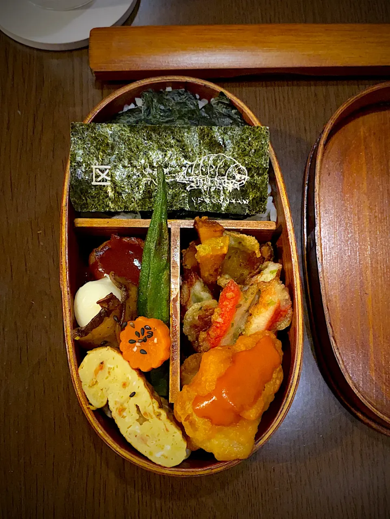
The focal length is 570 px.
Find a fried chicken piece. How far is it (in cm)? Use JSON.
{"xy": [243, 412], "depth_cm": 24.1}
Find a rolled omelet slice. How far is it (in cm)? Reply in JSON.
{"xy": [133, 406], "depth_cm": 25.3}
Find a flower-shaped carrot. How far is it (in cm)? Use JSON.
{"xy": [146, 344], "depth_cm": 25.8}
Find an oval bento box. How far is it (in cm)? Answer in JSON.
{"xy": [178, 241], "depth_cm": 28.6}
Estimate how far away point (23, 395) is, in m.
0.310
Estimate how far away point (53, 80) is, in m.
0.362
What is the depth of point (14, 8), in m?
0.363
